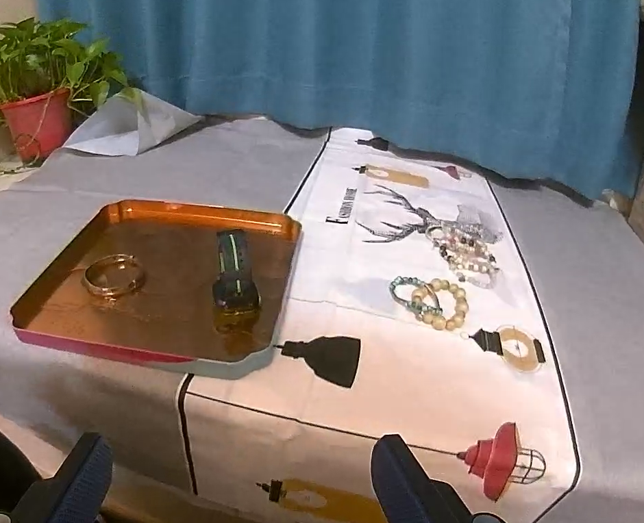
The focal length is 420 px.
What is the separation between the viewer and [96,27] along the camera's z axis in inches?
28.14

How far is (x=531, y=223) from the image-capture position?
62.9 centimetres

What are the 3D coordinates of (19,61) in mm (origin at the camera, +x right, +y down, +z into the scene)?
(-509, -391, 555)

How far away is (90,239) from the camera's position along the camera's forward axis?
446 millimetres

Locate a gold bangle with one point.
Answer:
(115, 274)

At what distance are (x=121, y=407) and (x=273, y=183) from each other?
1.335 feet

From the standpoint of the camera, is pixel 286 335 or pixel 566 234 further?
pixel 566 234

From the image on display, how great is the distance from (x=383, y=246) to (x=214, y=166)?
331 millimetres

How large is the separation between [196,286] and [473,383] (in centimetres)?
26.9

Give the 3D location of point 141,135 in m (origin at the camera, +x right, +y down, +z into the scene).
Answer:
(-0.322, -0.244, 0.711)

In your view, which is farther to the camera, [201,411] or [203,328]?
[203,328]

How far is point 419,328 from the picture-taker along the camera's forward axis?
37.8 cm

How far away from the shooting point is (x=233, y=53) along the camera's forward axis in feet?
2.564

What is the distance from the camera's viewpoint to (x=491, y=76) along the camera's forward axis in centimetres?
66.7

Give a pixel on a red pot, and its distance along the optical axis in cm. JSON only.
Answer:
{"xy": [36, 117], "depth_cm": 61.5}

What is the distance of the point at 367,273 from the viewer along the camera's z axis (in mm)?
443

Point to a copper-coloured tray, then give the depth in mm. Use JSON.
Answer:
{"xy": [46, 312], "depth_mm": 340}

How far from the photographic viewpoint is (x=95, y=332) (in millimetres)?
327

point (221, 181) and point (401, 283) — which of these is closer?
point (401, 283)

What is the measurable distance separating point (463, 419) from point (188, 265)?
0.303 m
